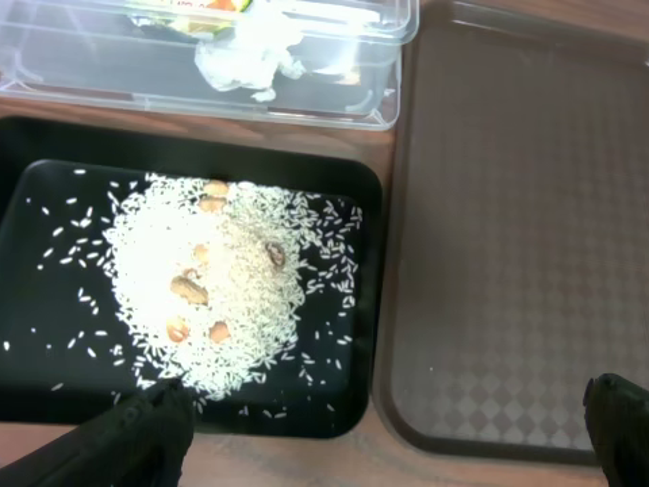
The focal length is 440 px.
the black tray seen at x=14, y=168 ahead of fingertips along the gripper's pointing direction:
231 millimetres
the black tray seen at x=14, y=168 horizontal offset from tool tip:
Left: 265 millimetres
